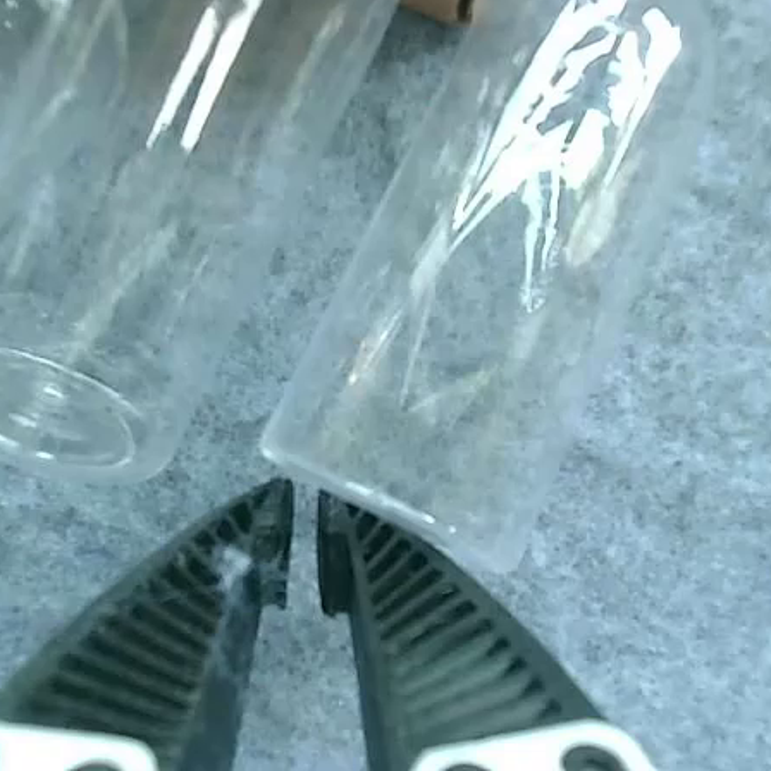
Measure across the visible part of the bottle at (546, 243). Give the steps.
Actual span ≈ 4.8 cm
Opposite edges: (400, 170), (632, 286)
Span in the image = √((632 - 400)² + (286 - 170)²) = 259 px
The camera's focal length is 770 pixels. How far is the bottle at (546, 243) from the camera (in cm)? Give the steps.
Depth = focal length × actual span / span in the image = 770 × 4.8 / 259 = 14.3 cm
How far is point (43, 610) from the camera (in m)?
0.133
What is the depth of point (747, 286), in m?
0.143
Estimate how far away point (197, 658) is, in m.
0.089
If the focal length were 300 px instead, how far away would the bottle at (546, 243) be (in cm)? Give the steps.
Depth = focal length × actual span / span in the image = 300 × 4.8 / 259 = 5.6 cm
